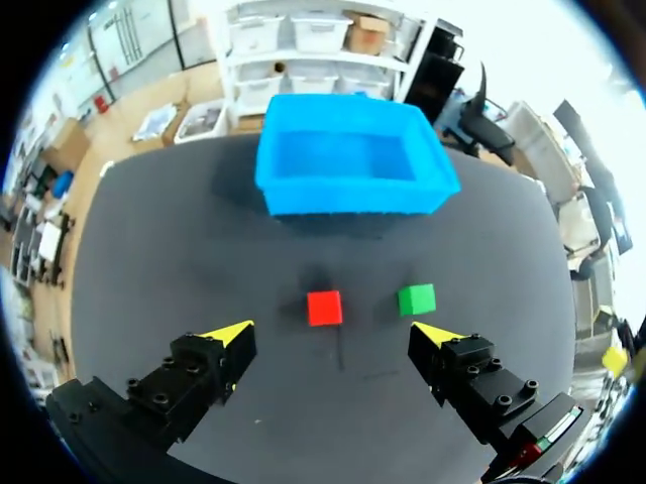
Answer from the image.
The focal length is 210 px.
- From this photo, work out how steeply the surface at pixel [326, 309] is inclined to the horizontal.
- About 1°
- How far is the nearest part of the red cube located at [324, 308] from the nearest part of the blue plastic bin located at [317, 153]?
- About 0.09 m
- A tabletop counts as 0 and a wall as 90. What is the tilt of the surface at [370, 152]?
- About 2°
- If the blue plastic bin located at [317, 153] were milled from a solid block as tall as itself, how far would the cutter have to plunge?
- About 0.07 m
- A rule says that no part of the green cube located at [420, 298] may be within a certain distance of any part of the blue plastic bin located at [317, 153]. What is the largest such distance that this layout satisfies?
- About 0.09 m
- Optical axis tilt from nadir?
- About 22°
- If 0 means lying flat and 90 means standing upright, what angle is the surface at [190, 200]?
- About 0°
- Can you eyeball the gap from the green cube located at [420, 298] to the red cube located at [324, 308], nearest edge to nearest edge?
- About 0.07 m
